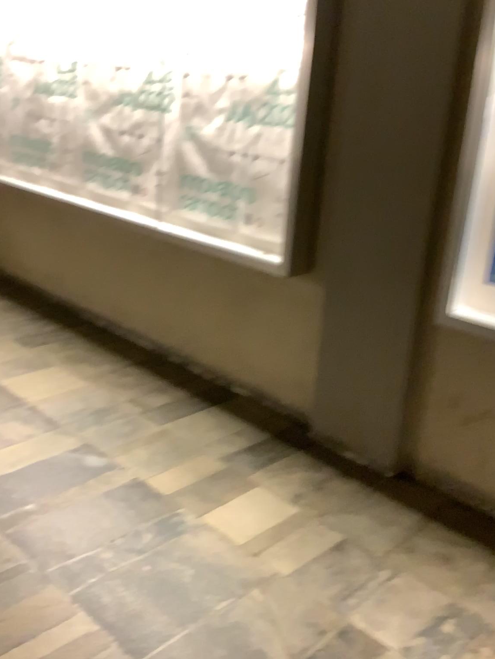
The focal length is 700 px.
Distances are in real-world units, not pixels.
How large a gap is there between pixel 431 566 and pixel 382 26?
6.43 ft

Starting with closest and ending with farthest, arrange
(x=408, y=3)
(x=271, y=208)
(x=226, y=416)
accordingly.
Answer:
1. (x=408, y=3)
2. (x=271, y=208)
3. (x=226, y=416)

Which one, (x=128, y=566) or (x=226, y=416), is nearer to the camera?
(x=128, y=566)

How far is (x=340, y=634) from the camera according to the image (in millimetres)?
2100

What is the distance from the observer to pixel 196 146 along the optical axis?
136 inches

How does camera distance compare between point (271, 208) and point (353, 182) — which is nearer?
point (353, 182)

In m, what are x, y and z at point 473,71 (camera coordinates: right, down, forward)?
(0.76, -0.87, 2.33)

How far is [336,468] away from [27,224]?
2853 millimetres

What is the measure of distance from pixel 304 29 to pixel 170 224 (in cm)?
126

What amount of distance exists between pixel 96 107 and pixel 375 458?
2493mm

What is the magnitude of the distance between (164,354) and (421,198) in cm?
185

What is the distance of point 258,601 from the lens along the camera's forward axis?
7.23 ft

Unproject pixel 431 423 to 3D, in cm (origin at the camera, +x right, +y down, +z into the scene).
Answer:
(74, 38, 284)

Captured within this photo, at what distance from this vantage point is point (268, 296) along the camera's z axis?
3.35 metres

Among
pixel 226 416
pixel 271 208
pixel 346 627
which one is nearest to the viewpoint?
pixel 346 627

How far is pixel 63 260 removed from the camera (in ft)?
14.8

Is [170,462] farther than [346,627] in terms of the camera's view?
Yes

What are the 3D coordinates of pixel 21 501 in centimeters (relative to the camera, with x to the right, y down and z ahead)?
(-84, 64, 262)

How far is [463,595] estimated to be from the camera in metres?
2.31

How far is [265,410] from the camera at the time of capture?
3.45 m

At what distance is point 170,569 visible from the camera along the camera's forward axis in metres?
2.32

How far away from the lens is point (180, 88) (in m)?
3.45

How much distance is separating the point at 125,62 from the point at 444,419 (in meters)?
2.47
